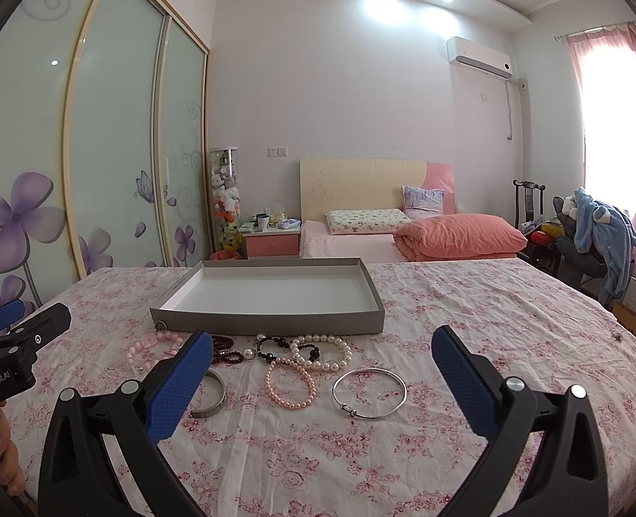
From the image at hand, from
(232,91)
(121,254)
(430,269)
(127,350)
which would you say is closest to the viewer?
(127,350)

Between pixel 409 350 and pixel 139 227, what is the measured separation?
153.2 cm

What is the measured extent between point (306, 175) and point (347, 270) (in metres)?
1.890

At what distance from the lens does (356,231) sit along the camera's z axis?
1937mm

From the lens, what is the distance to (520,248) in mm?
1167

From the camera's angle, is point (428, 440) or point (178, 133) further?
point (178, 133)

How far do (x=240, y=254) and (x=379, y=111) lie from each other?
1.831 meters

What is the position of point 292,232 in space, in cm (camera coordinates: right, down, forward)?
(-20.4, -20.5, 208.6)

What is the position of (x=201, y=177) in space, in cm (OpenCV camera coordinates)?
(-105.4, -72.5, 213.6)

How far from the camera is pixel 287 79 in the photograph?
2003 millimetres

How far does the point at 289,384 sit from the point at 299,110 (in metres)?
2.369

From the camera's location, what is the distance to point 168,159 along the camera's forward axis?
151.7cm

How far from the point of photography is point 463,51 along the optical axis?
176.1cm

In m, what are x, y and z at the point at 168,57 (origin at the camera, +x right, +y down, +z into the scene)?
(-1.063, -1.399, 1.217)

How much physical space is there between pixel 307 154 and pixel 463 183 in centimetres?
161.9

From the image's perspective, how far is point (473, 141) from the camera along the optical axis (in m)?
2.226

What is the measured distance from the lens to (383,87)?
2.052 m

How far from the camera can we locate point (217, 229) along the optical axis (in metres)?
2.316

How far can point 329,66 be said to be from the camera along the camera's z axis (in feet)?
6.476

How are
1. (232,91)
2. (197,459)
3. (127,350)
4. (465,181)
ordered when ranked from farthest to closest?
(465,181) → (232,91) → (127,350) → (197,459)

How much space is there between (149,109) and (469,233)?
2.017m

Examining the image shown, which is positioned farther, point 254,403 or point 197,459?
point 254,403

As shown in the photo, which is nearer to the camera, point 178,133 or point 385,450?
point 385,450
